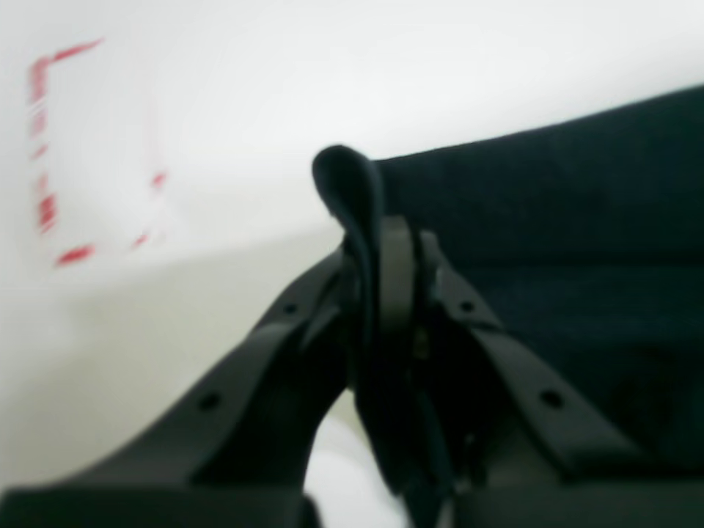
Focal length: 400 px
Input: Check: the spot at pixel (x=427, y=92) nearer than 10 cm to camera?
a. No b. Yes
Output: a
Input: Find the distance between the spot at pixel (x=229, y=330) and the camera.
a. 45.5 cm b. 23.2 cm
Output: b
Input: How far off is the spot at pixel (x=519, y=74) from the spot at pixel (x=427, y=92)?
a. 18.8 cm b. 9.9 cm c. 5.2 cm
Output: c
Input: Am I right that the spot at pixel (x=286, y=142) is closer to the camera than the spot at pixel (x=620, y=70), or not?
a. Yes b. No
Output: b
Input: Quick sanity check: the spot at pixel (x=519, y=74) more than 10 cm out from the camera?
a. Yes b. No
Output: a
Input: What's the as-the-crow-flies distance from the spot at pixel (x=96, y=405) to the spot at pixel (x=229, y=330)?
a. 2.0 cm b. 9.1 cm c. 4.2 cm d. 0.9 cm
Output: b
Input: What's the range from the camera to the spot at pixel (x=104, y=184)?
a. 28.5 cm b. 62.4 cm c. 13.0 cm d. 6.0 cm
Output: a
